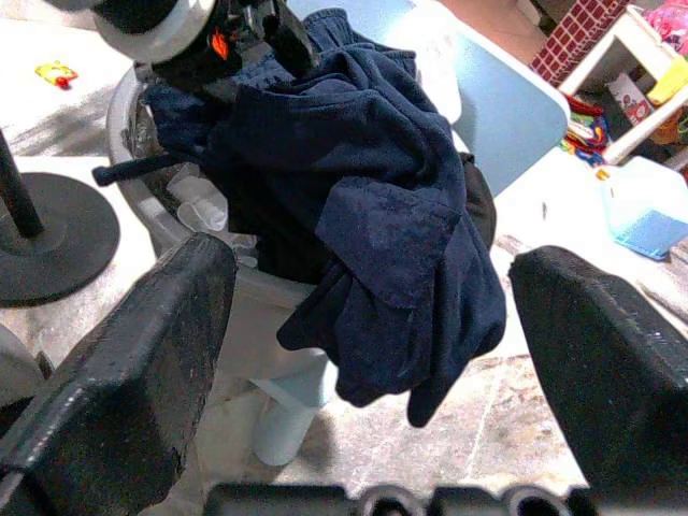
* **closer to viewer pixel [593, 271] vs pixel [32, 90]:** Pixel [593, 271]
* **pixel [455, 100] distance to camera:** 0.431 metres
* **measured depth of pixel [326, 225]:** 0.251 metres
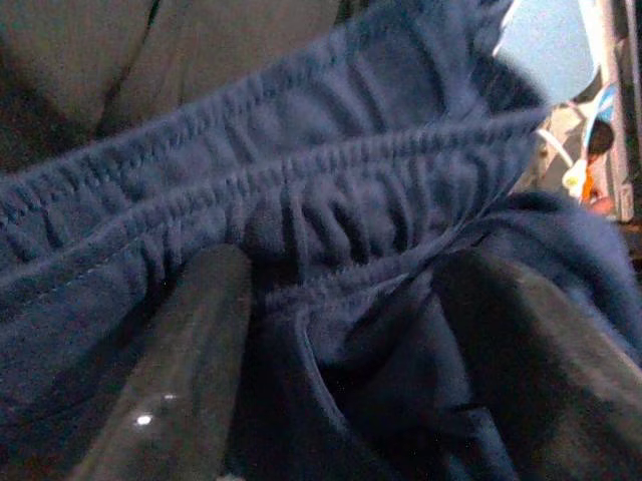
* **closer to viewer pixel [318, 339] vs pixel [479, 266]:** Pixel [479, 266]
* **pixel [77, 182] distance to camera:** 0.092 metres
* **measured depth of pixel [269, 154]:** 0.105 metres
